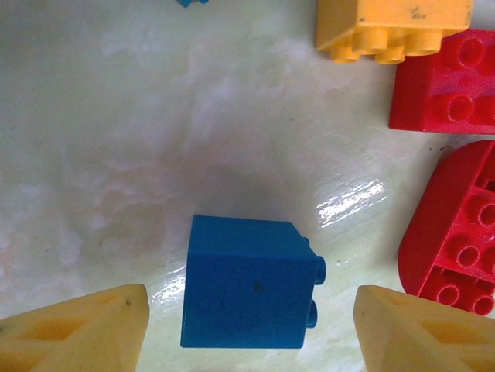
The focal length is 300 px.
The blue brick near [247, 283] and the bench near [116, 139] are 6.6 cm apart.
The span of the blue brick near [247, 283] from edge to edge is 3.8 cm.
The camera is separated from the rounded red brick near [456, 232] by 11.0 cm.
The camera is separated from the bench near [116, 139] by 10.5 cm.
